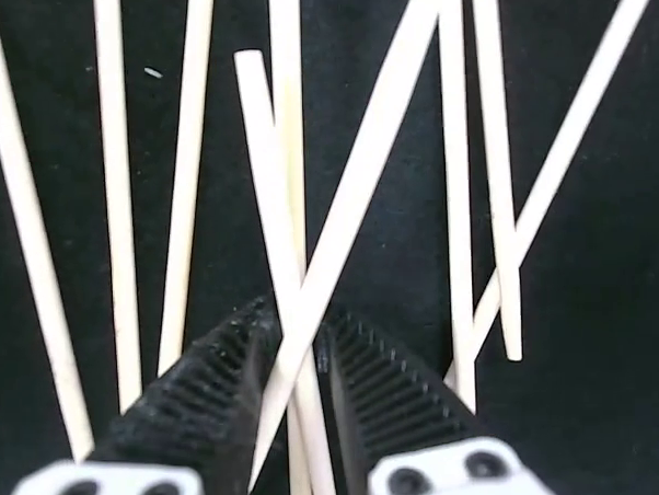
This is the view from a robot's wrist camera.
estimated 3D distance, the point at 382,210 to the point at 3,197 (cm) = 10
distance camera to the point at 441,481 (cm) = 7
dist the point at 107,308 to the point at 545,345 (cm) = 13
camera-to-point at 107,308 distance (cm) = 14
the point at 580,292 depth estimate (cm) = 16
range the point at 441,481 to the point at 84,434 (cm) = 11
